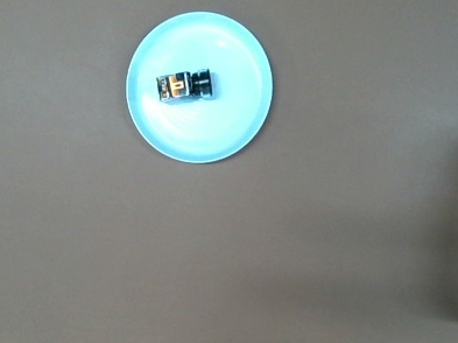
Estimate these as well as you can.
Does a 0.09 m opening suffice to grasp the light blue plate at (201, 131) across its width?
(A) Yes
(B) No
(B) No
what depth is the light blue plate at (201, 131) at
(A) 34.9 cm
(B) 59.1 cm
(B) 59.1 cm
